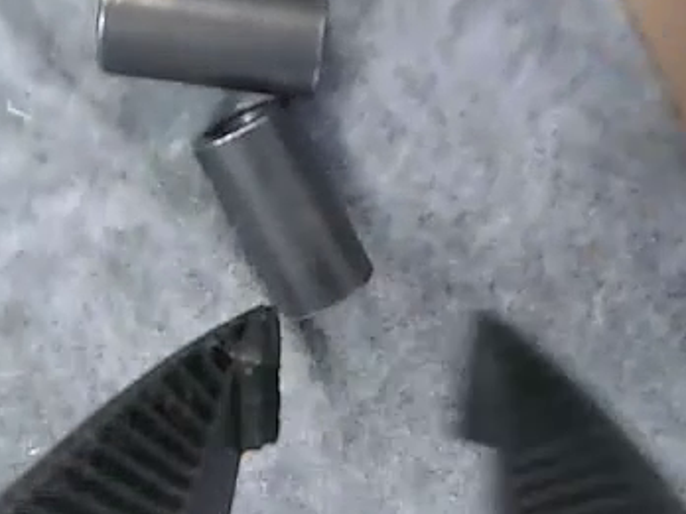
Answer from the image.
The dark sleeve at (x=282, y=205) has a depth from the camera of 0.15 m.
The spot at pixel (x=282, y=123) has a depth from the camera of 0.15 m.
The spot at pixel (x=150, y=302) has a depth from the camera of 0.16 m.
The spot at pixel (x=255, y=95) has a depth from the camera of 0.15 m.
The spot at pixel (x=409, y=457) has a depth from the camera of 0.17 m.
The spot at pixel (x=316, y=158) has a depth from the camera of 0.15 m.
